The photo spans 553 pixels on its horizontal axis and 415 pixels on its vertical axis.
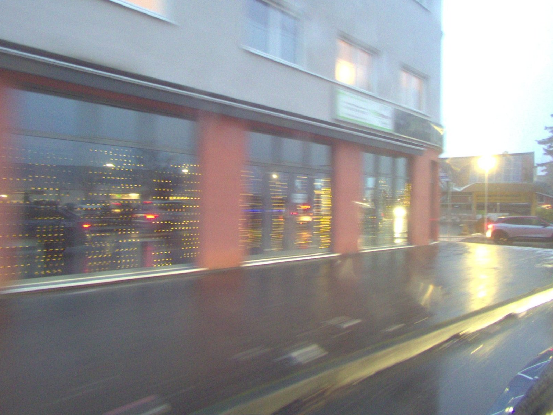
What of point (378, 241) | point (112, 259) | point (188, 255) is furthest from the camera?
point (378, 241)

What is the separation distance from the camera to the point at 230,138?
680 centimetres

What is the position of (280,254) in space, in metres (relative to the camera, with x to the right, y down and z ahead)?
(0.08, 1.04, 7.90)

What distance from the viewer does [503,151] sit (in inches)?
2121

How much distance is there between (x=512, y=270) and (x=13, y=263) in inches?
359

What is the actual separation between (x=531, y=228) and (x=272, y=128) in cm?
1688

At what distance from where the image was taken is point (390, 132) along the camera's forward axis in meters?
10.5

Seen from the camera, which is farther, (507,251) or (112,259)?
(507,251)

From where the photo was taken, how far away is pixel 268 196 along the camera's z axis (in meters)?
7.67

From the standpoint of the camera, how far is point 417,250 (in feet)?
40.5

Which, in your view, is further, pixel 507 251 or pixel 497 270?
pixel 507 251

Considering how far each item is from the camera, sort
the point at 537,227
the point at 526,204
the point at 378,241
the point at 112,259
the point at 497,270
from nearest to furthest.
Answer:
the point at 112,259, the point at 497,270, the point at 378,241, the point at 537,227, the point at 526,204

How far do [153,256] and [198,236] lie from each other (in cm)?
90

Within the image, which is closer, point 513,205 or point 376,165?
point 376,165

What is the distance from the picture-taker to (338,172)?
357 inches

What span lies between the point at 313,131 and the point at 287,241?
103 inches

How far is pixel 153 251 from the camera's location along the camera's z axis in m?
6.04

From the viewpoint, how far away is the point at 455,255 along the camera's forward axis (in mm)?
9654

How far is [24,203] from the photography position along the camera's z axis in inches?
182

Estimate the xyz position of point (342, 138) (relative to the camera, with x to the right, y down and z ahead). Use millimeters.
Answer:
(1722, -1744, 9107)

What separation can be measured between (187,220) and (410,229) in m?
8.08

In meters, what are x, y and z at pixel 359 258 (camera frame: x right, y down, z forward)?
(2.21, 1.31, 9.42)

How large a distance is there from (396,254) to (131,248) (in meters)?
6.63
